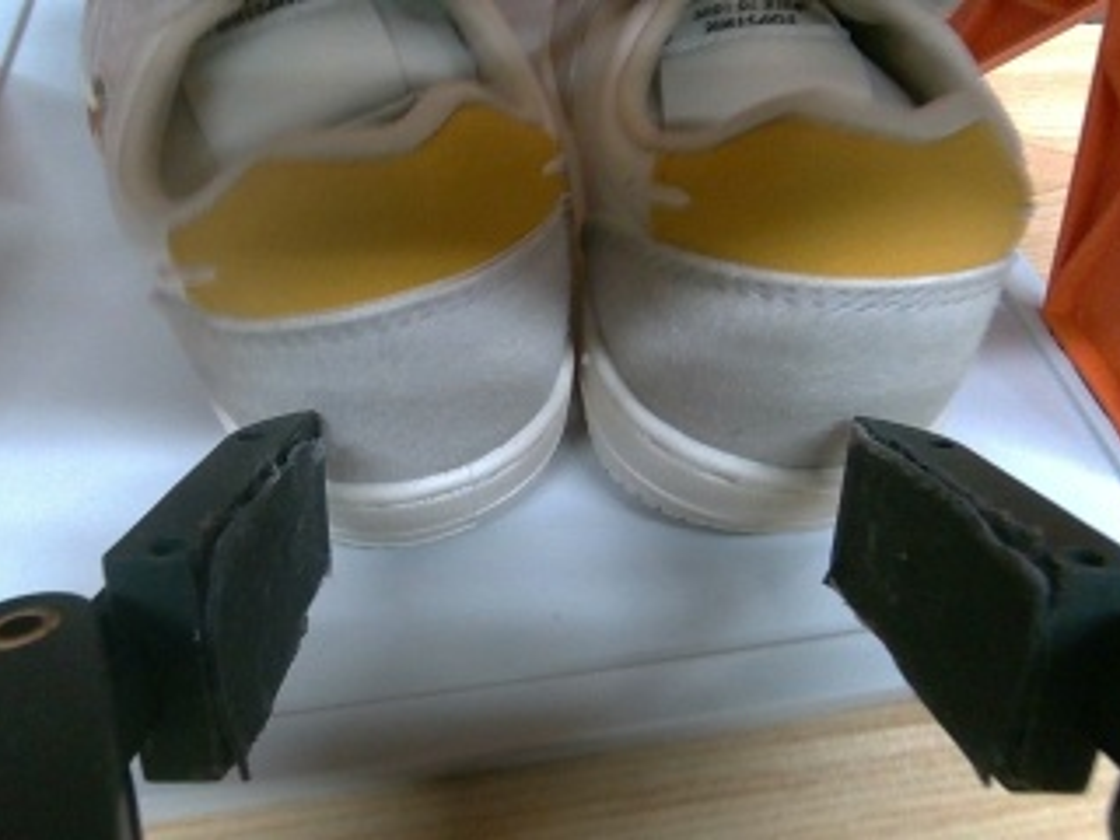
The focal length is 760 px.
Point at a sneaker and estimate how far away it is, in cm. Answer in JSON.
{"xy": [418, 218], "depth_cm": 7.8}
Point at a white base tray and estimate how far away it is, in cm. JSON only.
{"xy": [586, 624], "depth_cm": 12.3}
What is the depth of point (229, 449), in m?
0.082
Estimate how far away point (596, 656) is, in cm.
12.1
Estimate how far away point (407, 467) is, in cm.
9.7
